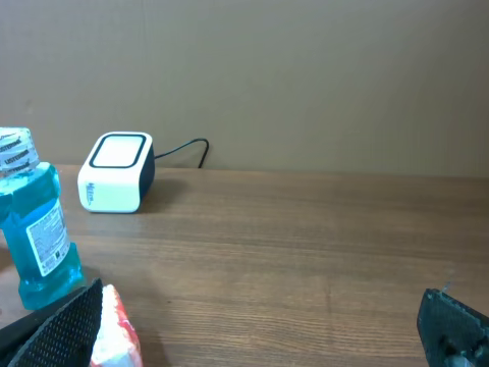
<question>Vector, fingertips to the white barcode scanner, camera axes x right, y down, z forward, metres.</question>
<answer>(-0.204, -0.049, 0.377)</answer>
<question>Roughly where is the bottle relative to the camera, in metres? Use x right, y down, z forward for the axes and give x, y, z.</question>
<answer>(-0.199, 0.017, 0.274)</answer>
